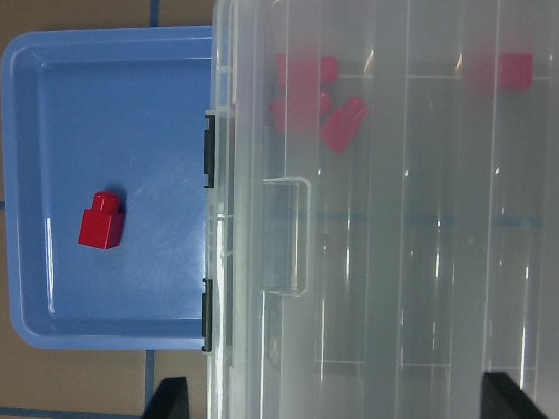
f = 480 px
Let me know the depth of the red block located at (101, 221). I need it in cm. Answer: 49.8 centimeters
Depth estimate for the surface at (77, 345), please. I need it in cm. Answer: 51.2 centimeters
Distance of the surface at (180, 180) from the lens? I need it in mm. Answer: 516 millimeters
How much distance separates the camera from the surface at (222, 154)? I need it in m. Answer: 0.296 meters
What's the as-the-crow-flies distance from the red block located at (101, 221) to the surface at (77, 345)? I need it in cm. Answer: 13.5 centimeters
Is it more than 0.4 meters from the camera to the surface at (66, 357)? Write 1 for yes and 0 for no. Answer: 1
